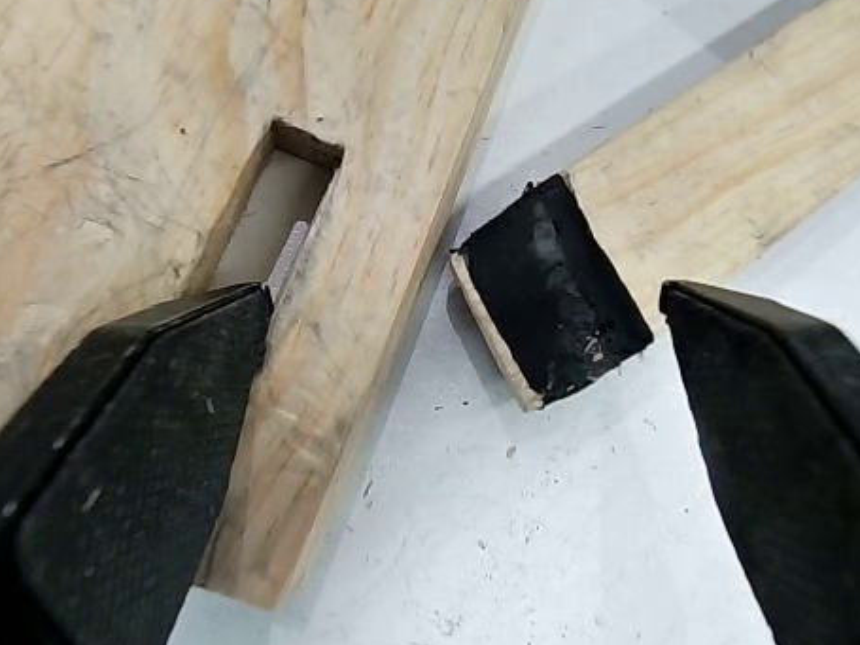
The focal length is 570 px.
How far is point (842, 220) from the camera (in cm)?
14.1
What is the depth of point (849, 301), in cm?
13.7
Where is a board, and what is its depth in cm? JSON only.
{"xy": [685, 199], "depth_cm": 11.1}
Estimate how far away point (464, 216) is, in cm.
12.8
